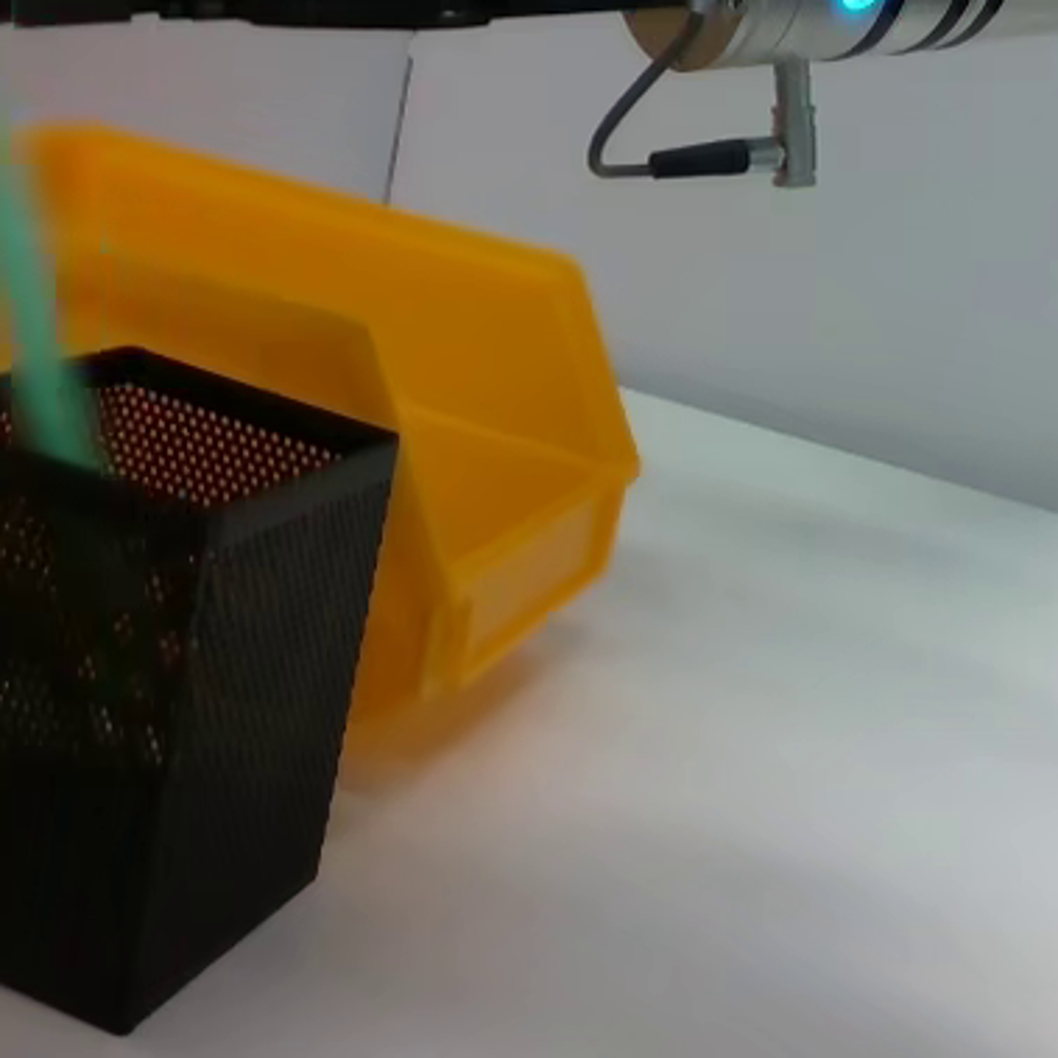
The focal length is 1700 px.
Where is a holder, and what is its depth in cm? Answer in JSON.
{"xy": [115, 696], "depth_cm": 31.6}
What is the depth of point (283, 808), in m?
0.37
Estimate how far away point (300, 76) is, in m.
0.79
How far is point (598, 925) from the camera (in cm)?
40.1
